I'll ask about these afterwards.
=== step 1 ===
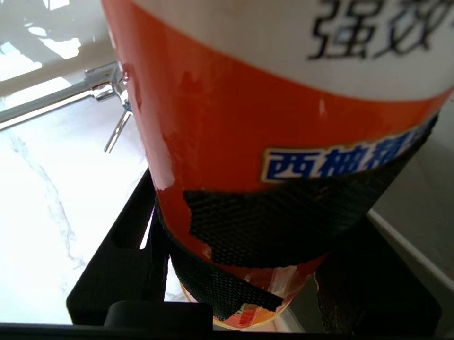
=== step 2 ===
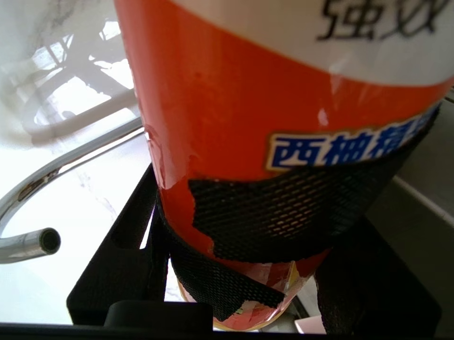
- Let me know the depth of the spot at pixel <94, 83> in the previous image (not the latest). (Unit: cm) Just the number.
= 40.5
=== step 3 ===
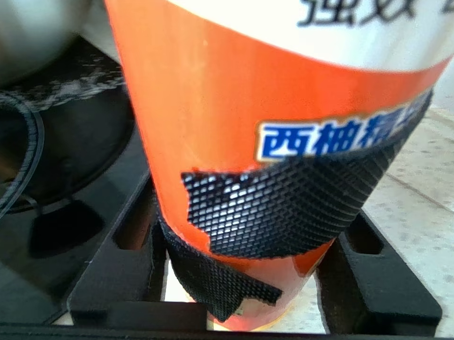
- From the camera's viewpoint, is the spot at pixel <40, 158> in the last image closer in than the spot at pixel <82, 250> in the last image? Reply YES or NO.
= NO
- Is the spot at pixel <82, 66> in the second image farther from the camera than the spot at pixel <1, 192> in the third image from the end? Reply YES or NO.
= NO
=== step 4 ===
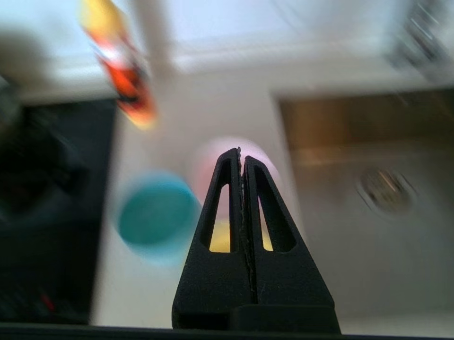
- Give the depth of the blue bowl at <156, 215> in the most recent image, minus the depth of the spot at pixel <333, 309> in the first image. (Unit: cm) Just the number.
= 35.5
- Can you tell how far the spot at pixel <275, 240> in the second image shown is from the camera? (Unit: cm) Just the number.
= 7.2
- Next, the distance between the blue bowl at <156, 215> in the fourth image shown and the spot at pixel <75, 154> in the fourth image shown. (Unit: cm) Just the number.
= 20.2
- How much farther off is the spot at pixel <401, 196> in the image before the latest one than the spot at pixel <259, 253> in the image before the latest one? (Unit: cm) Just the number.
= 10.6
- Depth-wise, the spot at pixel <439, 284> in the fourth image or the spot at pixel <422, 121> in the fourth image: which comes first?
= spot at pixel <439, 284> in the fourth image
